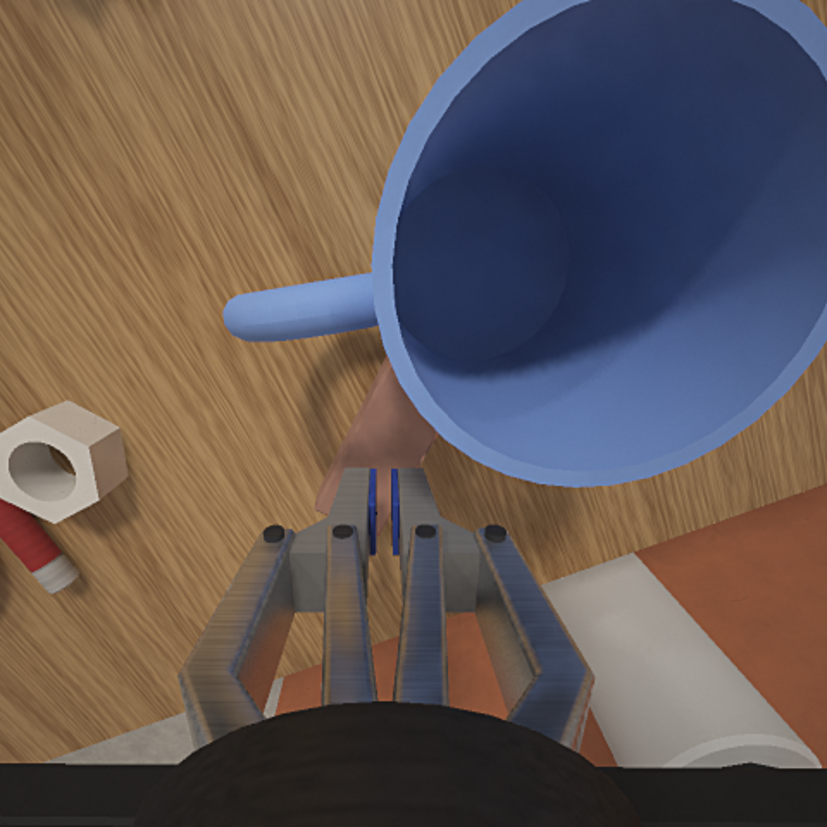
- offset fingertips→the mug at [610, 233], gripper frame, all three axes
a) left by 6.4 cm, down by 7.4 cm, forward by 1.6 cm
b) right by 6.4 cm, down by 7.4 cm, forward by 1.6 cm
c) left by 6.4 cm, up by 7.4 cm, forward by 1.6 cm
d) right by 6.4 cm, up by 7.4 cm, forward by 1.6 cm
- d
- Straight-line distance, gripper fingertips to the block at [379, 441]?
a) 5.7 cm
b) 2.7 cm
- b
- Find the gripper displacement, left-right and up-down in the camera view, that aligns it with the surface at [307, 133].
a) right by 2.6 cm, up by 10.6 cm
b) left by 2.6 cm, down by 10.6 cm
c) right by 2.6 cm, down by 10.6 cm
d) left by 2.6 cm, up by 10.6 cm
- d
